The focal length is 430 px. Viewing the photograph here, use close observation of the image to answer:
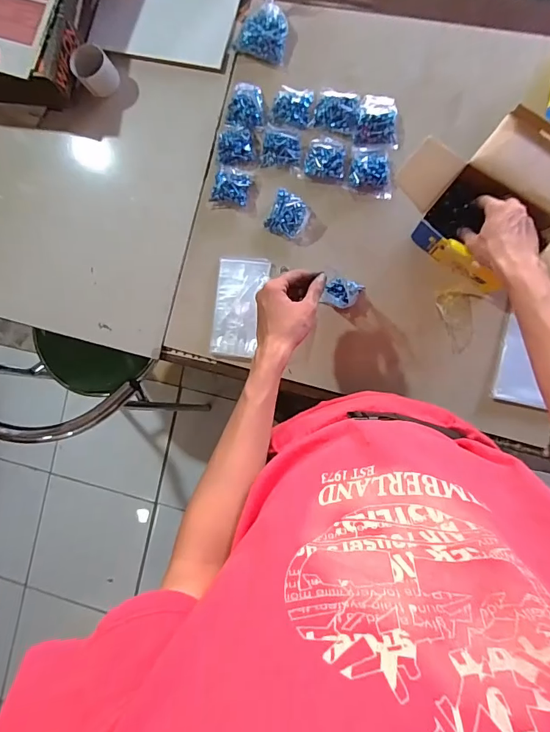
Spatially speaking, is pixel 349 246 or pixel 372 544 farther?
pixel 349 246

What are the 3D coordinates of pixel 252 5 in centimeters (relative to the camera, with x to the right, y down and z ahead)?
(-3.7, -59.6, 65.0)

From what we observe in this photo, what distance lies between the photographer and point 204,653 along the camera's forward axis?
0.243m

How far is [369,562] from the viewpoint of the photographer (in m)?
0.283

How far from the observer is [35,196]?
0.723 metres

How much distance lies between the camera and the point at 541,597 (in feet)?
0.792

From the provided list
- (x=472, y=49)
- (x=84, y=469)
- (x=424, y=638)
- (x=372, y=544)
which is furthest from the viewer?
(x=84, y=469)

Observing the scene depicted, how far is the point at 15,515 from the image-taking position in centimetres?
162.3

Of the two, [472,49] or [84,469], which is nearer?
[472,49]

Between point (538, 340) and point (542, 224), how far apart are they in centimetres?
20.2

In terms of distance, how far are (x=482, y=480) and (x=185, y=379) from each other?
4.077ft

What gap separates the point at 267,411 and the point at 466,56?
617 millimetres

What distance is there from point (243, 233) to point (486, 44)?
1.524 ft

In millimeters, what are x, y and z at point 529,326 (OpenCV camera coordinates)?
(260, -44, 442)

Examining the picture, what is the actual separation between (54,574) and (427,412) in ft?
5.459

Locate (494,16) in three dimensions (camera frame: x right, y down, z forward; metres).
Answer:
(0.339, -0.545, 0.618)

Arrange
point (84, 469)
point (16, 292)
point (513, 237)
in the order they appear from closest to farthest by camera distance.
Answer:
point (513, 237) → point (16, 292) → point (84, 469)

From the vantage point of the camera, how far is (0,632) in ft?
5.304

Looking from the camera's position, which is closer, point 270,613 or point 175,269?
point 270,613

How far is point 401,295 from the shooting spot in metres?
0.660

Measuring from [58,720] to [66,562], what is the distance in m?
1.630

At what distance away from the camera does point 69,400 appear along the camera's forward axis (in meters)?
1.568

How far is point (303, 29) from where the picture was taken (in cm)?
64.1
